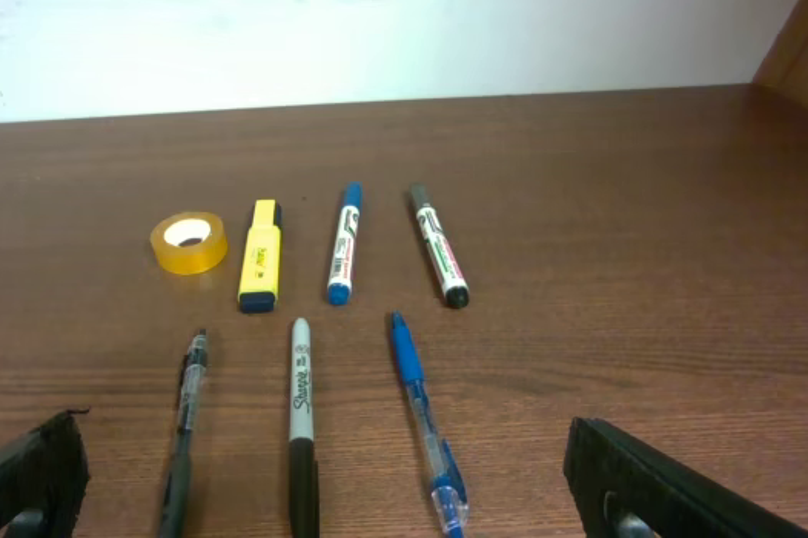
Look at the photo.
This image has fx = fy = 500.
object width the yellow tape roll located at x=189, y=245 = 5.2 centimeters
the yellow highlighter located at x=261, y=255 to the blue-capped marker located at x=343, y=255 straight line = 5.8 centimeters
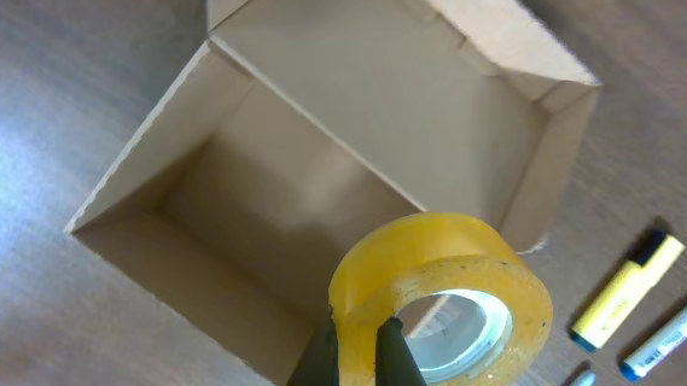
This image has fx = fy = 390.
object width the yellow highlighter located at x=641, y=273 = 2.7 centimeters
the yellow highlighter located at x=641, y=273 to the yellow tape roll located at x=434, y=252 straight line = 31.8 centimeters
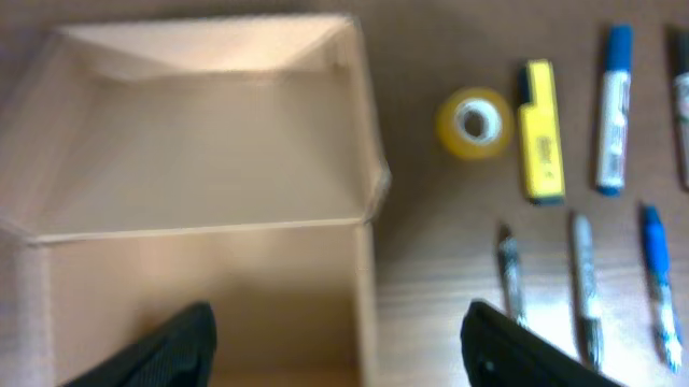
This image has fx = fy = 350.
the blue-capped marker located at x=618, y=65 to the yellow tape roll located at x=475, y=124 straight line = 12.3 centimeters
